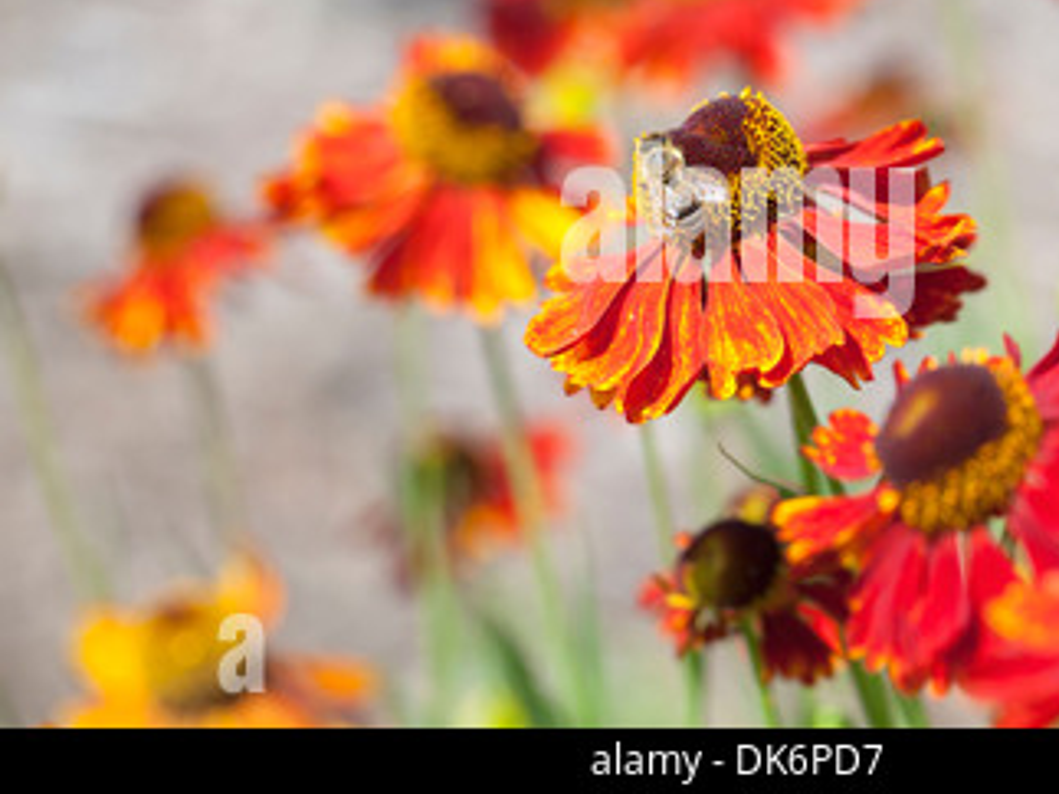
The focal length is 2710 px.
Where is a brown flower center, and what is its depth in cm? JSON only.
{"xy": [722, 172], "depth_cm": 30.2}
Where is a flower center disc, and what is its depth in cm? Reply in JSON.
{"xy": [959, 444], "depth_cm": 29.3}
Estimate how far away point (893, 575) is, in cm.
29.1
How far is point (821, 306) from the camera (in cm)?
29.4
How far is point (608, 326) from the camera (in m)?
0.298
